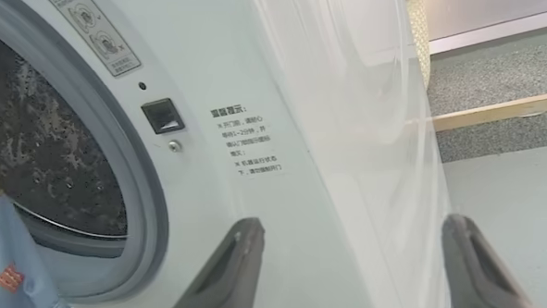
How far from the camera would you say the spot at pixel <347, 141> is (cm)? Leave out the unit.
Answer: 33.4
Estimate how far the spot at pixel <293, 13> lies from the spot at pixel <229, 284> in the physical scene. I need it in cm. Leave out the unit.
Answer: 21.9
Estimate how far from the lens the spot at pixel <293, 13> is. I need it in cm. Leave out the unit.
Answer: 27.7
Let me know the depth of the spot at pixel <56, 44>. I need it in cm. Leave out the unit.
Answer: 31.8
